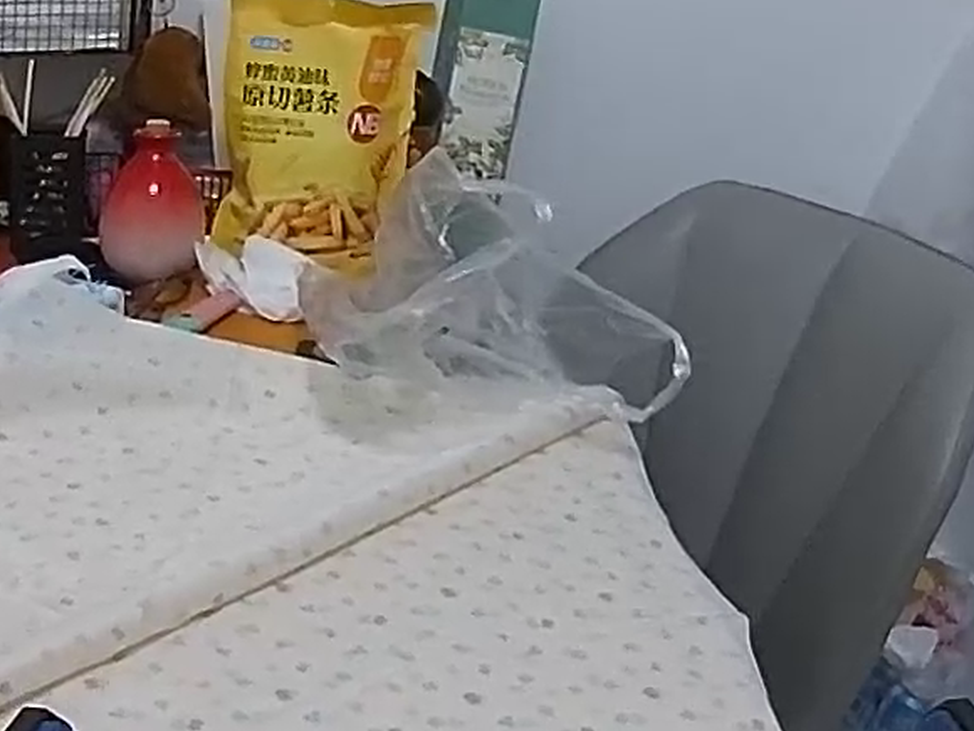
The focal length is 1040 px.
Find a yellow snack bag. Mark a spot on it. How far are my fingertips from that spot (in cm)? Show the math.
Where the fingertips would meet: at (488, 696), depth ≈ 13.1 cm
Yellow snack bag: at (319, 74), depth ≈ 92.0 cm
Ahead = object depth - fingertip depth = 92.0 - 13.1 = 78.9 cm
Right of the fingertips ≈ -15.9 cm
Down from the fingertips ≈ -36.4 cm
Total distance = √(ahead² + right² + down²) = √(78.9² + (-15.9)² + (-36.4)²) = 88.3 cm
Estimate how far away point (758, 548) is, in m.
0.96
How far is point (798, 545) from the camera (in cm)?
91.6
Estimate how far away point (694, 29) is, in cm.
117.8
